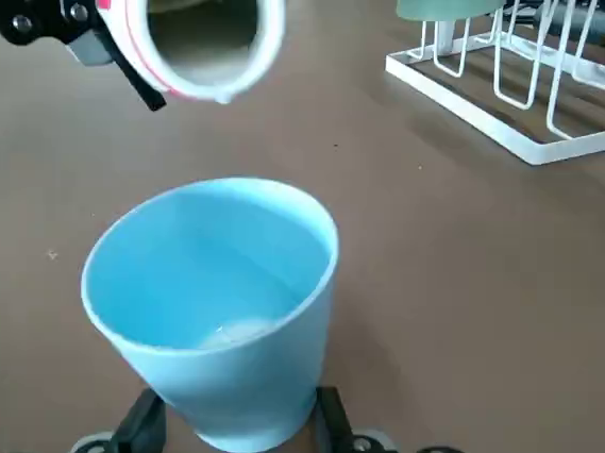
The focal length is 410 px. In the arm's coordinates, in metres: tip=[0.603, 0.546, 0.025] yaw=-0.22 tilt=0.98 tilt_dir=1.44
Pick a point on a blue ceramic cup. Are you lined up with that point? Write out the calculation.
Blue ceramic cup: pixel (206, 286)
Going straight down, the gripper lands at: (250, 423)
Gap right in the picture ~ -0.012 m
Gap up in the picture ~ 0.036 m
Picture right, in the arm's axes = (cos(yaw), sin(yaw)) = (cos(-0.22), sin(-0.22)) = (0.976, -0.218)
Picture up, in the arm's axes = (-sin(yaw), cos(yaw)) = (0.218, 0.976)
Move = gap right * picture right + gap up * picture up = -0.012 * (0.976, -0.218) + 0.036 * (0.218, 0.976) = (-0.004, 0.038) m
Goal = tip + move = (0.603, 0.546) + (-0.004, 0.038) = (0.599, 0.584) m
Distance to move = sqrt((-0.004)**2 + 0.038**2) = 0.038 m
Lined up (within 0.02 m)? 0.038 >= 0.02, so no
